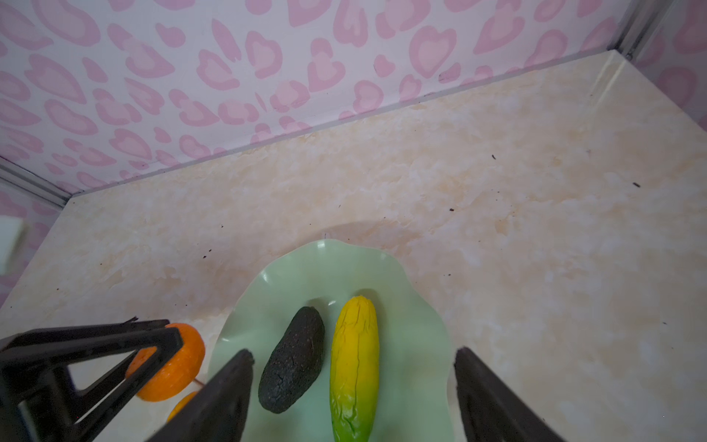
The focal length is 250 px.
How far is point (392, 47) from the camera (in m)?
0.40
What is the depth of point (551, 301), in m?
0.25
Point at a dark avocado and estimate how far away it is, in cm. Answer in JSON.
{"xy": [293, 367], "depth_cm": 22.9}
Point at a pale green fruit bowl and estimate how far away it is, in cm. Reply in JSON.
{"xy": [332, 270], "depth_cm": 27.4}
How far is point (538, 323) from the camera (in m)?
0.24
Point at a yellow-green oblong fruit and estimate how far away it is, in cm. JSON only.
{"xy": [354, 346], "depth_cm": 22.5}
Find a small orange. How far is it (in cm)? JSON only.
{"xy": [178, 373], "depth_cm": 18.2}
